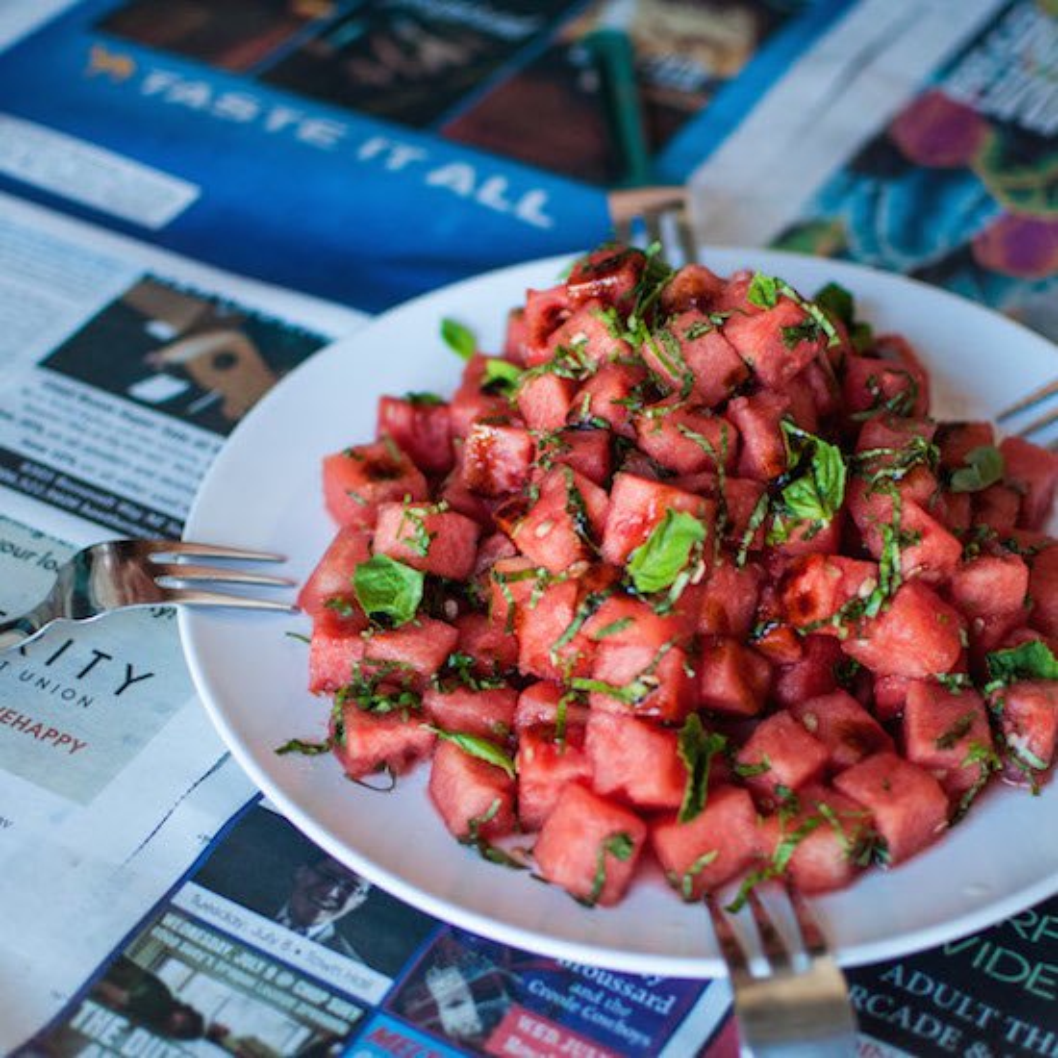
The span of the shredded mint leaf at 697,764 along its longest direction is 1 inch.
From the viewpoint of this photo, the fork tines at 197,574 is 22 inches away.
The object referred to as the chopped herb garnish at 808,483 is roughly 1 inch long.
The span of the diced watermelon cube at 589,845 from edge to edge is 1 inch.
